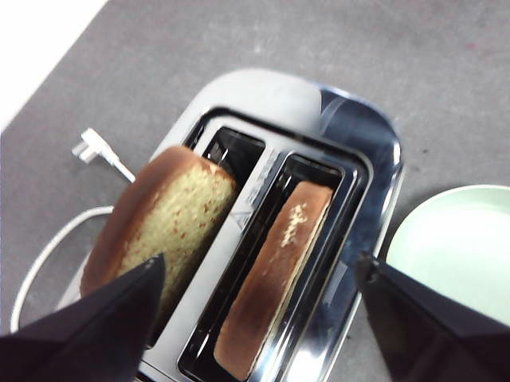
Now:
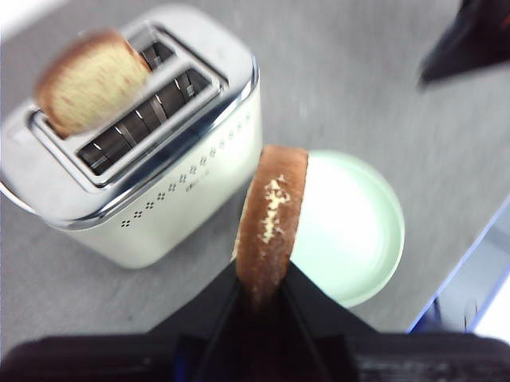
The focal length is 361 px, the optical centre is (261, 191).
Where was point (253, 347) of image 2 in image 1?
moved
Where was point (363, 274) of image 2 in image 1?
out of view
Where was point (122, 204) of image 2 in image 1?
out of view
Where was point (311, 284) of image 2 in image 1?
on the gripper
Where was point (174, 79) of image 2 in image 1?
[274, 180]
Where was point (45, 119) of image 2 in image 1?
hidden
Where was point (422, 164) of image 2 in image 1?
out of view
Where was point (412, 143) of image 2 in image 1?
out of view
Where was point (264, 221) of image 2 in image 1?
moved
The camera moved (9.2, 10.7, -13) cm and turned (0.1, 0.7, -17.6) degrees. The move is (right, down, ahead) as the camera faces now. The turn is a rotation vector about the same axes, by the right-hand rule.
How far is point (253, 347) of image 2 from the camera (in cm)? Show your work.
In image 1: it moved, so can't triangulate
Estimated depth ~ 10.6 cm
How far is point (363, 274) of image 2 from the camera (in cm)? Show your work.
In image 1: out of view, so can't triangulate
Estimated depth ~ 43.9 cm
